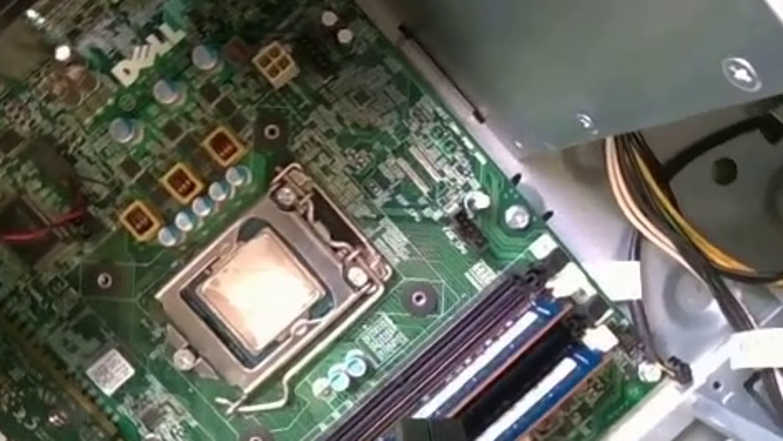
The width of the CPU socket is 66 mm.
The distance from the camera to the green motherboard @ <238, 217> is 218 mm.
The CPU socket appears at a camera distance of 218 mm.
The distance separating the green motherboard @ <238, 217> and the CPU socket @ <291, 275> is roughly 26 mm.
